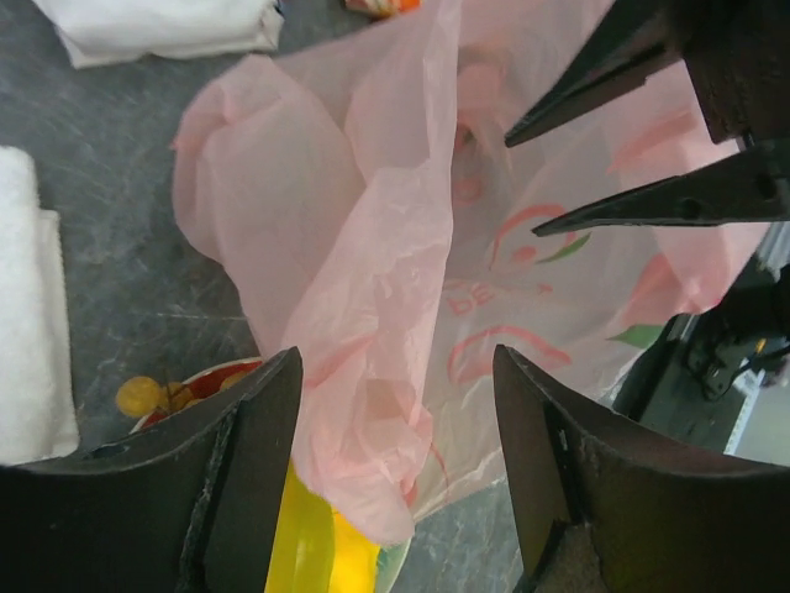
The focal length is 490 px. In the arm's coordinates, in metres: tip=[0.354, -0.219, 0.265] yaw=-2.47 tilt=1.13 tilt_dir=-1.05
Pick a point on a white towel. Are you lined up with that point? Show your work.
White towel: at (103, 31)
Going straight down, the gripper lands at: (346, 375)
Gap right in the image ≈ -0.159 m
Gap up in the image ≈ 0.249 m
Image right, in the arm's axes = (cos(yaw), sin(yaw)) = (cos(-2.47), sin(-2.47)) = (-0.783, -0.622)
Image up, in the arm's axes = (-sin(yaw), cos(yaw)) = (0.622, -0.783)
Move = gap right × image right + gap up × image up = -0.159 × (-0.783, -0.622) + 0.249 × (0.622, -0.783) = (0.279, -0.096) m
New position = tip + move = (0.354, -0.219) + (0.279, -0.096) = (0.633, -0.315) m
Distance to move = √(0.279² + (-0.096)²) = 0.295 m
Lined up (within 0.02 m)? 0.295 ≥ 0.02, so no
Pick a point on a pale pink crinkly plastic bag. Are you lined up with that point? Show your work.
Pale pink crinkly plastic bag: at (336, 163)
Going straight down, the gripper lands at: (346, 375)
Gap right in the image ≈ 0.004 m
Gap up in the image ≈ 0.144 m
Image right, in the arm's axes = (cos(yaw), sin(yaw)) = (cos(-2.47), sin(-2.47)) = (-0.783, -0.622)
Image up, in the arm's axes = (-sin(yaw), cos(yaw)) = (0.622, -0.783)
Move = gap right × image right + gap up × image up = 0.004 × (-0.783, -0.622) + 0.144 × (0.622, -0.783) = (0.086, -0.115) m
New position = tip + move = (0.354, -0.219) + (0.086, -0.115) = (0.440, -0.334) m
Distance to move = √(0.086² + (-0.115)²) = 0.144 m
Lined up (within 0.02 m)? 0.144 ≥ 0.02, so no
